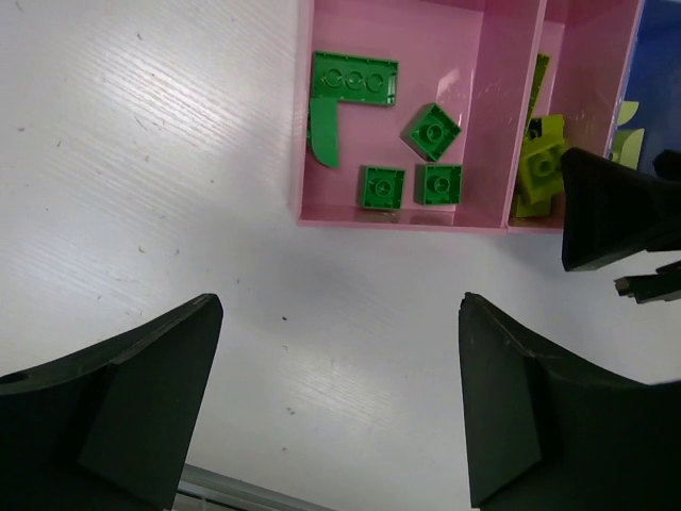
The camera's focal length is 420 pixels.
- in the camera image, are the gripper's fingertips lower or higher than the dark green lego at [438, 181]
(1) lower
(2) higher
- (1)
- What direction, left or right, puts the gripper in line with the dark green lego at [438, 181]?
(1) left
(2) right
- (2)
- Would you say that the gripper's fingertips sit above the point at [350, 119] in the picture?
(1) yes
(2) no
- (2)
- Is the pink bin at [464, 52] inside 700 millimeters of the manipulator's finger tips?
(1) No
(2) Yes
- (2)
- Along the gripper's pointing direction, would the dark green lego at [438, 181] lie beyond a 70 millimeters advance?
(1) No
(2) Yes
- (2)
